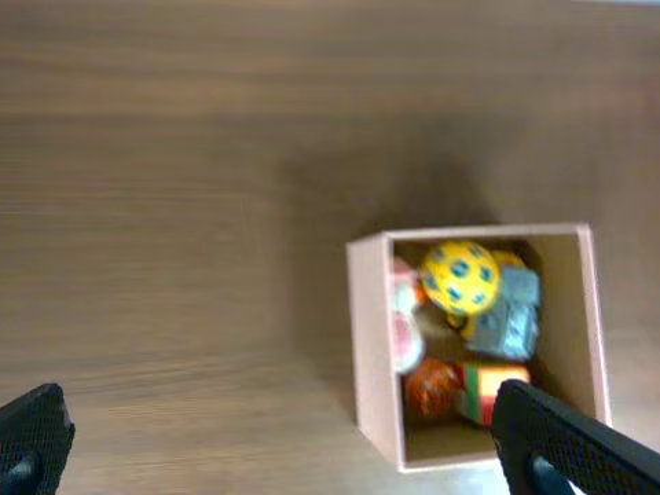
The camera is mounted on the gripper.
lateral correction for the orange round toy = right
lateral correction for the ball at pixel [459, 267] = right
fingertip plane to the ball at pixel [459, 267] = 26.2 cm
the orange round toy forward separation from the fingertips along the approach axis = 26.5 cm
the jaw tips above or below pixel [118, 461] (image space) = above
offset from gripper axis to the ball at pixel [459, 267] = right 14.6 cm, down 10.8 cm
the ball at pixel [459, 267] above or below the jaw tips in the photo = above
